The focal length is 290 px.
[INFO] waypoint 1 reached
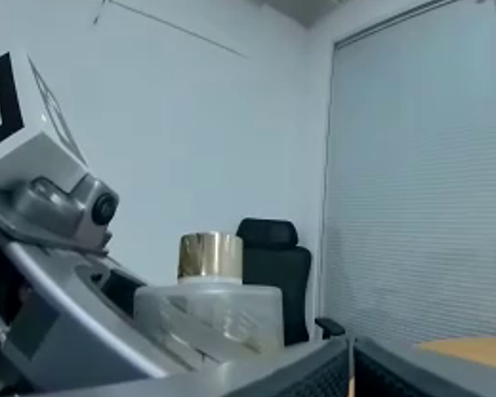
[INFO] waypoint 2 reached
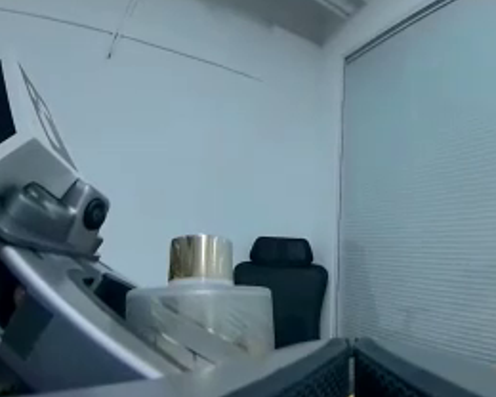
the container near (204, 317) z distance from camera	0.4 ft
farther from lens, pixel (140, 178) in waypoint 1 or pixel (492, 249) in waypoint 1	pixel (140, 178) in waypoint 1
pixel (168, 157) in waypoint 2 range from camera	5.1 ft
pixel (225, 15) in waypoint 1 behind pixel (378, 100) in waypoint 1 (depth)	1.0 ft
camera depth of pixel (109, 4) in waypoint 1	4.4 ft
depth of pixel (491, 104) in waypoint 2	2.5 ft
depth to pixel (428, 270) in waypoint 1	3.4 ft
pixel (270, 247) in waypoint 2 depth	5.1 ft
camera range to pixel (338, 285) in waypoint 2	4.8 ft
